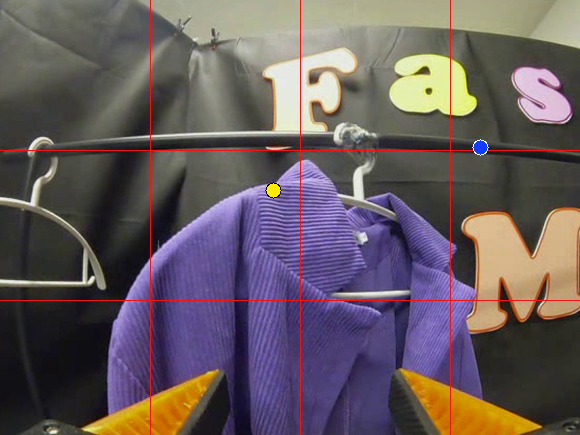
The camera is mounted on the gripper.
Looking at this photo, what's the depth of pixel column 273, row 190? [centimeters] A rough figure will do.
22 cm
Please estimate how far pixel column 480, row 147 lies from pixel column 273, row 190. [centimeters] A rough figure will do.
24 cm
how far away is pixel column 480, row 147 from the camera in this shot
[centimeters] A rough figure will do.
31 cm
